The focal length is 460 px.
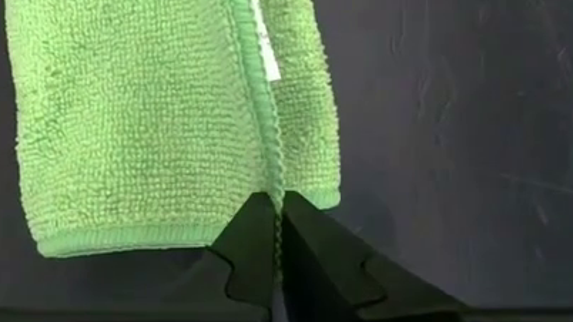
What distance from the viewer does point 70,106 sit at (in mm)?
124

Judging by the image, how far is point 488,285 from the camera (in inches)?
6.72

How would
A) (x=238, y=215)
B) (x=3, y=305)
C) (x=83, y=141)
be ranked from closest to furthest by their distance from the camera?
(x=238, y=215)
(x=83, y=141)
(x=3, y=305)

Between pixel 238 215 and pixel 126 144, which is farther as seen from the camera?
pixel 126 144

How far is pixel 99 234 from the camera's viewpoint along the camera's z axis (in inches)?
4.81

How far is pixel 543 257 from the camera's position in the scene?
17.3 cm

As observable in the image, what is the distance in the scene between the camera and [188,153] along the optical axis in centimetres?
12.6

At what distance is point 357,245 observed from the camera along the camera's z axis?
7.9 cm

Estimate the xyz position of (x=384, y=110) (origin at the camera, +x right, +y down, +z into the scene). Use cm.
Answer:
(3.3, -1.8, 16.5)

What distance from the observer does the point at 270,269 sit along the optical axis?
2.74 inches

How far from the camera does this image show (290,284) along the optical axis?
0.299 ft

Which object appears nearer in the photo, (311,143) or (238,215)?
(238,215)

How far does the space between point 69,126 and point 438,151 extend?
0.12m

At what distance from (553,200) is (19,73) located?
0.18 m

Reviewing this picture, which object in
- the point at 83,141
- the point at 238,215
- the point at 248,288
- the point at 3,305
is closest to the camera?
the point at 248,288

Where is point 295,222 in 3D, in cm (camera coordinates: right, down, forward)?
(0.1, 1.1, 8.8)

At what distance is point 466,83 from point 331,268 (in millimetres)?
121

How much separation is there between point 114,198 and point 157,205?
1.2 centimetres

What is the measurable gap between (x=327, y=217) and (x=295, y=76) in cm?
5.8

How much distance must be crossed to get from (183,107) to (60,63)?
0.125ft

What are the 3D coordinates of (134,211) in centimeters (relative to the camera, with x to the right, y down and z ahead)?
(-4.2, 1.4, 12.4)

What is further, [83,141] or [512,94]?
[512,94]

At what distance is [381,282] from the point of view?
6.7 centimetres
